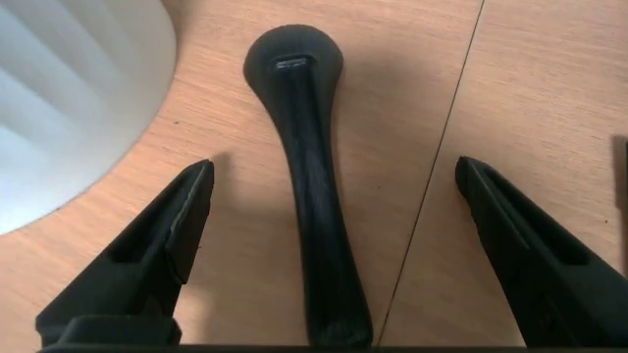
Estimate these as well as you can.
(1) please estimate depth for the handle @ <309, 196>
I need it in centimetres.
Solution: about 12.2 cm
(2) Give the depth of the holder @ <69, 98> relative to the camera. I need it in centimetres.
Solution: about 13.0 cm
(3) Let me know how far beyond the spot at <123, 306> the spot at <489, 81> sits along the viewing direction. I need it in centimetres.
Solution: about 8.5 cm
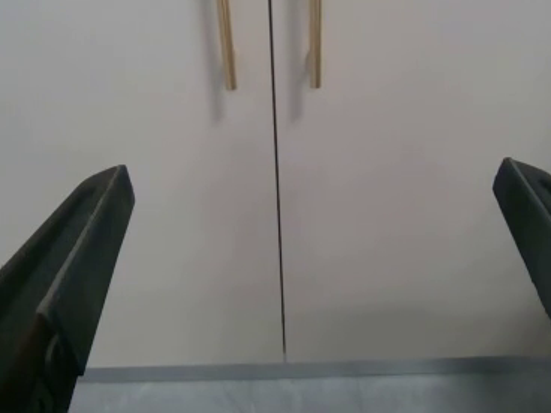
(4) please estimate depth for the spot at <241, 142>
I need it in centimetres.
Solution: about 51.5 cm
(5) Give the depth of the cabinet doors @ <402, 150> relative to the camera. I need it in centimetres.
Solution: about 52.3 cm
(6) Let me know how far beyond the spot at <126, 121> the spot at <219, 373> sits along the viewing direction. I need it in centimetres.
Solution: about 32.3 cm
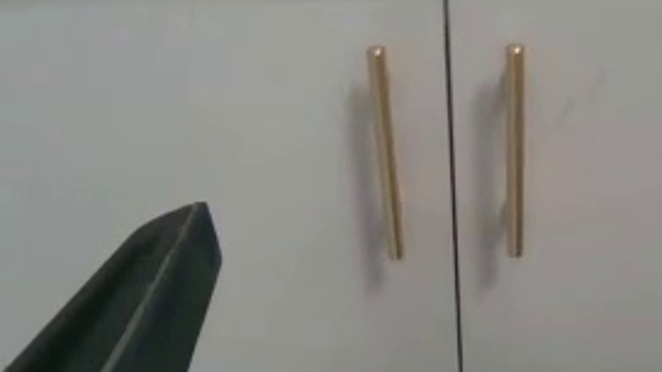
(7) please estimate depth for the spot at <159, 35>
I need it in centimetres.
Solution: about 49.3 cm
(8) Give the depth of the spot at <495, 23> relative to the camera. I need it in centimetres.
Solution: about 46.1 cm
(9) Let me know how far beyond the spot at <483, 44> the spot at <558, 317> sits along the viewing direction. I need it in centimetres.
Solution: about 9.4 cm
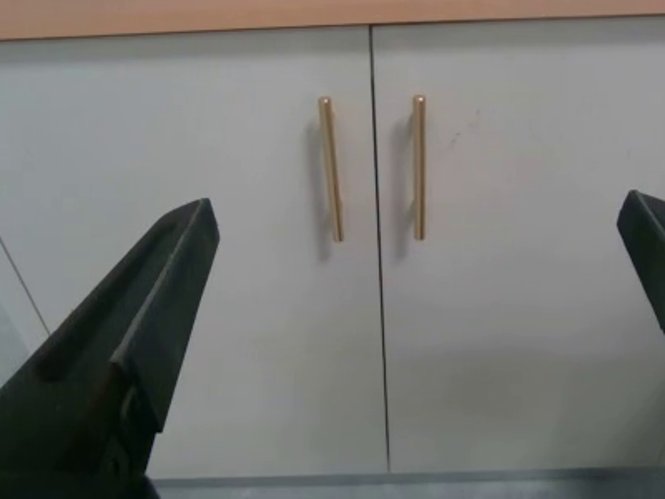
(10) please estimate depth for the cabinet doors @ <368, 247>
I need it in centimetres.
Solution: about 56.0 cm
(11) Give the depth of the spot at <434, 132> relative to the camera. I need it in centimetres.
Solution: about 48.1 cm
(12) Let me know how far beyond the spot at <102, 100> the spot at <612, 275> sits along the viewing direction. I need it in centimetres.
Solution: about 8.1 cm
